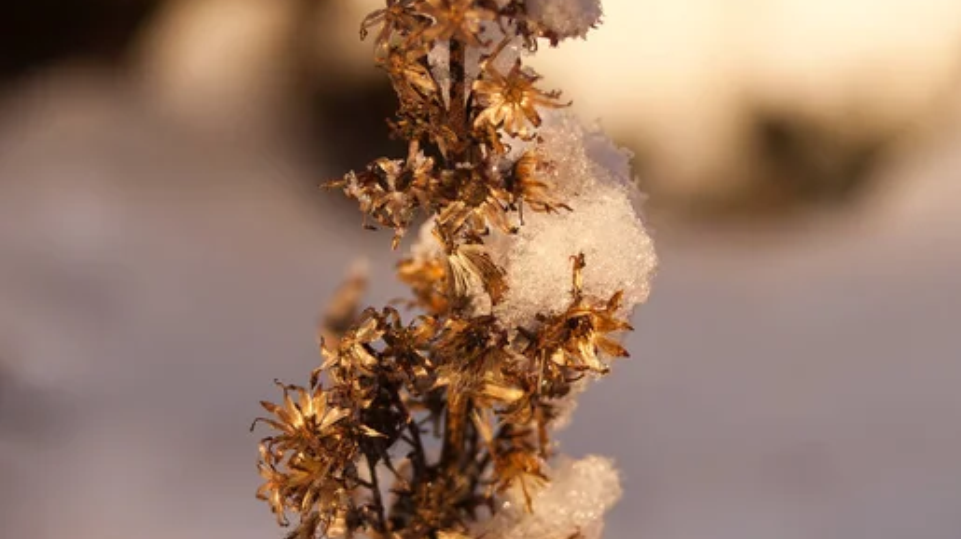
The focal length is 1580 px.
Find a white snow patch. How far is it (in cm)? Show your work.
Position in the image: (579, 230)
Edges: (557, 312), (601, 135)
Span in pixels = sqrt((601 - 557)**2 + (312 - 135)**2) = 182 px
Actual span ~ 1.3 cm
Distance from the camera = focal length * actual span / span in pixels = 1580 * 1.3 / 182 = 11.3 cm
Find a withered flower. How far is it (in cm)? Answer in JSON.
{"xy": [306, 463], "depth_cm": 10.9}
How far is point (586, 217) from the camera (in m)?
0.11
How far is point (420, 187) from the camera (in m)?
0.10
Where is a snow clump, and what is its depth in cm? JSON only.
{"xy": [558, 508], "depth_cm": 12.0}
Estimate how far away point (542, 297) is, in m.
0.11
